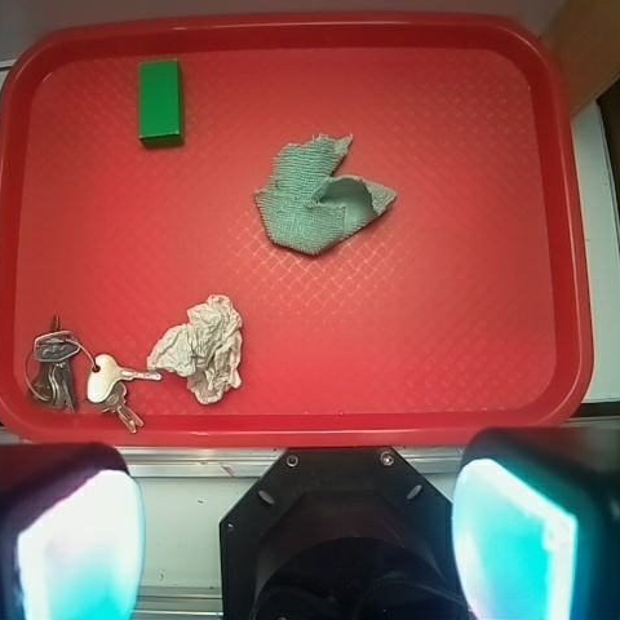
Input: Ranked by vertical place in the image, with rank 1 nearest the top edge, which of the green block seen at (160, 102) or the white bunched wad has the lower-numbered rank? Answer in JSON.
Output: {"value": "the green block"}
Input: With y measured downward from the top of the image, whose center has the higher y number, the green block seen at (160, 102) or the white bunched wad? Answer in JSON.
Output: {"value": "the white bunched wad"}
